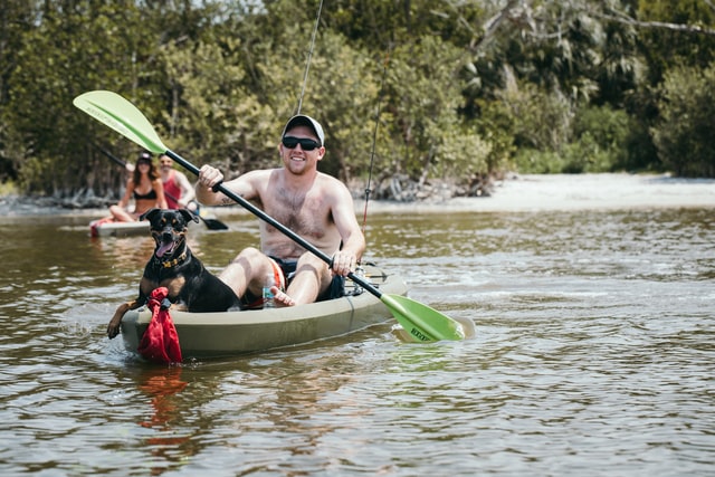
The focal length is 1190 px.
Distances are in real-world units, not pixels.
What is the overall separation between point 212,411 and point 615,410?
1.98m

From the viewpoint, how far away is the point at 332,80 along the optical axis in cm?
2677

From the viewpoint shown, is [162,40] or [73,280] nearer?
[73,280]

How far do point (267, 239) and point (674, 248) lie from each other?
7679 mm

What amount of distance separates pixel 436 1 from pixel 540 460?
26330mm

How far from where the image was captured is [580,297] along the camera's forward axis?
10234 mm

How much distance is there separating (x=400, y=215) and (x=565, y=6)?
34.5 feet

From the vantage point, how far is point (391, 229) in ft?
63.9

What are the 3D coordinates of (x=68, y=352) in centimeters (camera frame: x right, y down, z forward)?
(-188, 74, 772)

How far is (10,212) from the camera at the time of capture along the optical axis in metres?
26.8

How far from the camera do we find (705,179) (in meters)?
28.2

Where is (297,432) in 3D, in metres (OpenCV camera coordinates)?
(-0.27, 0.88, 5.40)

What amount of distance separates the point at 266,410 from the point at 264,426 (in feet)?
1.09

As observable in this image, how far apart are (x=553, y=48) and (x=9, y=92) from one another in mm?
15382

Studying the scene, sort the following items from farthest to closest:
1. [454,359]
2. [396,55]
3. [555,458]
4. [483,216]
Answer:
[396,55], [483,216], [454,359], [555,458]

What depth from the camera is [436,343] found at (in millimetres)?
8000

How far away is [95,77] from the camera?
86.0ft

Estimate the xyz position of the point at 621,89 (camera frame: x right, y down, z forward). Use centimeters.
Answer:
(801, -451, 3600)

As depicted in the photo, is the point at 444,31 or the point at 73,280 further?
the point at 444,31

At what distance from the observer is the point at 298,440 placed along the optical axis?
17.2ft

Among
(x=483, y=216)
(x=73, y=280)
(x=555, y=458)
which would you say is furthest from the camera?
(x=483, y=216)

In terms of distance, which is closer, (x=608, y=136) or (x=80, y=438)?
(x=80, y=438)

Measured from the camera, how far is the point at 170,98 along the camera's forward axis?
1187 inches
